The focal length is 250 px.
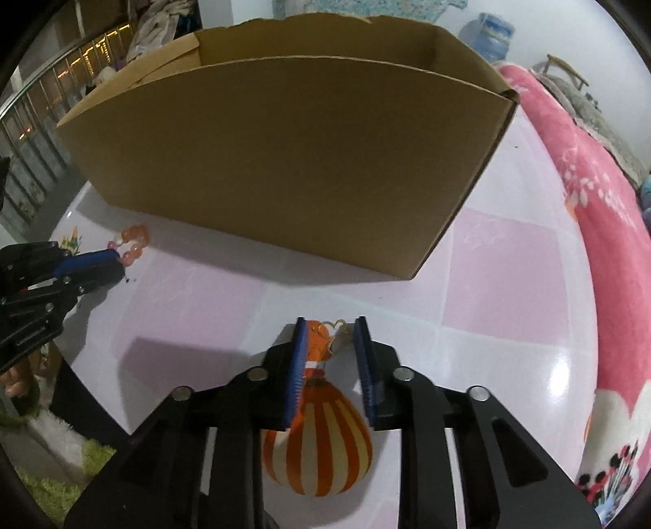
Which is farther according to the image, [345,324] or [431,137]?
[345,324]

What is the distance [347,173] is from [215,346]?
0.110 metres

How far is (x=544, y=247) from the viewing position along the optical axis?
14.2 cm

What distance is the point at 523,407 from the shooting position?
96 millimetres

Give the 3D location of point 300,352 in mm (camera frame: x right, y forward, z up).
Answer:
(-13, 92, -33)

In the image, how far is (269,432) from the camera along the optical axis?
98 mm

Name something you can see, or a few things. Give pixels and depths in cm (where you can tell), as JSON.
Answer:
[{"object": "table", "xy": [509, 285], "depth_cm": 13.4}, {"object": "pink blanket", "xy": [590, 204]}, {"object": "box", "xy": [285, 163], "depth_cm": 8.6}]

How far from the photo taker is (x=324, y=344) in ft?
0.403

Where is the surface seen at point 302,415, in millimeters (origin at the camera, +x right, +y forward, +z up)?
(-14, 100, -68)

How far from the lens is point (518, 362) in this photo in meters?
0.110

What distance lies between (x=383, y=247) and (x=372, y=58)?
0.214 m

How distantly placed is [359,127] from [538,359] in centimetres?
16.0

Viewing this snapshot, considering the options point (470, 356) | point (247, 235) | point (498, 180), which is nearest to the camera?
point (470, 356)

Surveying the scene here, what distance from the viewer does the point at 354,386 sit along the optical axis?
11.3 cm

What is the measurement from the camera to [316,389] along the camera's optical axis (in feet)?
0.360

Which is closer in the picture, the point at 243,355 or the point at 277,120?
the point at 277,120

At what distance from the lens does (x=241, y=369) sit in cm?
11.7
